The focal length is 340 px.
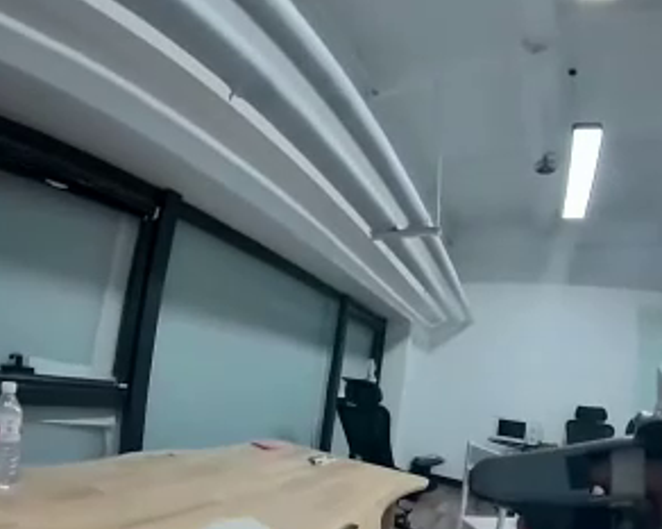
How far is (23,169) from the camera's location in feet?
3.17

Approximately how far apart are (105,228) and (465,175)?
3500 mm

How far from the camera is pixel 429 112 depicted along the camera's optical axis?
2.96 m

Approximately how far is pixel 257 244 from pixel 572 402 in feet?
12.49

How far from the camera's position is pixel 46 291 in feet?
3.38

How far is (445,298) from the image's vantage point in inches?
134.86

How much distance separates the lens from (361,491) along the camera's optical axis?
0.88 m

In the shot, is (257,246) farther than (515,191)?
No

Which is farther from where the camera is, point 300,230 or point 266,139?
point 300,230

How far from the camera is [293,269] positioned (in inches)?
91.98

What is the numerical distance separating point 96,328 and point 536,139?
3.61 meters

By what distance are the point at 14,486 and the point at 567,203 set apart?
387.3 cm

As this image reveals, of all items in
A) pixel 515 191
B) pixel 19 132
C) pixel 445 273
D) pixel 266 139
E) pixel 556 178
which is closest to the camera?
pixel 19 132

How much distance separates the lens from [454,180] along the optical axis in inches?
152.40

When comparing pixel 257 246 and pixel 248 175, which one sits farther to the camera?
pixel 257 246

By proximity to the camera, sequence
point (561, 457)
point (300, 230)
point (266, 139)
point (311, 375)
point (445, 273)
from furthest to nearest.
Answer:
point (445, 273) → point (311, 375) → point (300, 230) → point (266, 139) → point (561, 457)

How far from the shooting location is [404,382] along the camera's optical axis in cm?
331.2

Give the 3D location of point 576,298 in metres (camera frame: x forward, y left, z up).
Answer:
(3.833, -3.012, -0.243)

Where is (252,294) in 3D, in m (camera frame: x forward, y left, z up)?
(2.012, 0.461, -0.163)

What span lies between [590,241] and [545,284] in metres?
0.87

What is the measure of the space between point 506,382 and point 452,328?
3.197ft

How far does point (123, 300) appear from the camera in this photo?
1.30m

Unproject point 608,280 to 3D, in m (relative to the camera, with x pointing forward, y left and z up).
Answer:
(3.766, -3.421, 0.022)
